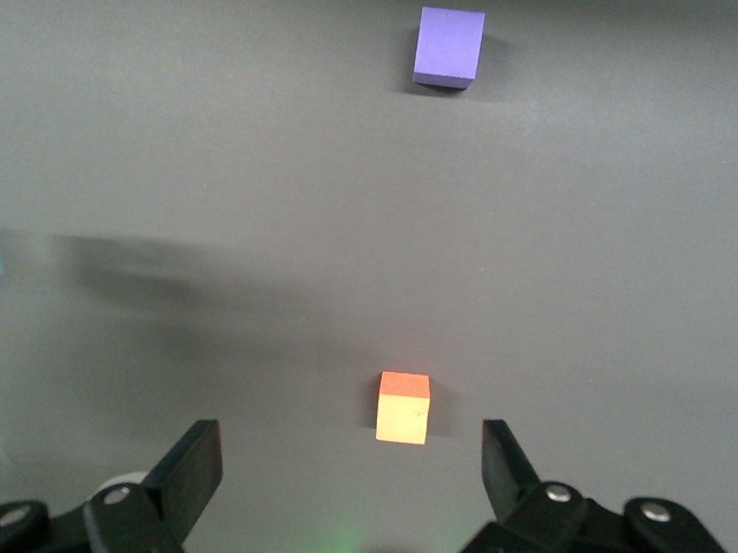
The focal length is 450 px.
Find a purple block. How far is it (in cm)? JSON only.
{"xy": [450, 39], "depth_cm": 43.0}
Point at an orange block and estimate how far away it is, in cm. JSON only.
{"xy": [404, 392], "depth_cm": 53.6}
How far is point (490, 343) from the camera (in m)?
0.560
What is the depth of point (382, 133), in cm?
51.1
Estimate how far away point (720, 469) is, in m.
0.575
